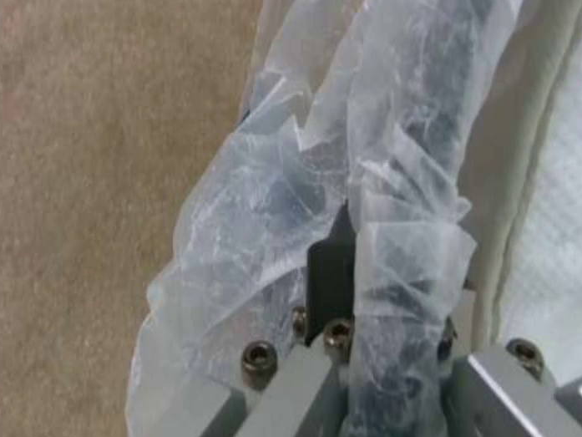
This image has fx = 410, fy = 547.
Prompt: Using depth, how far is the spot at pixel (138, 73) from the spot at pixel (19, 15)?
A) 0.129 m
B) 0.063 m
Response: A

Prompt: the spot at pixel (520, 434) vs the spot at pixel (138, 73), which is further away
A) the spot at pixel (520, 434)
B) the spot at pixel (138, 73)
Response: B

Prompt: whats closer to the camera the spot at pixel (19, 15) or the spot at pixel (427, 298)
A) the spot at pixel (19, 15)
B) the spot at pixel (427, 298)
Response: B

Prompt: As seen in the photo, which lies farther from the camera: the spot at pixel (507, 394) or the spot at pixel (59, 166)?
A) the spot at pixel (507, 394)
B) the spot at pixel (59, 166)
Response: B

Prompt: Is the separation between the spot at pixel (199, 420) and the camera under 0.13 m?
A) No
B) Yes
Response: B

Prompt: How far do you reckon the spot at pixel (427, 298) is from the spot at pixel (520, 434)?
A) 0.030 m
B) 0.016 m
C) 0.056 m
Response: A

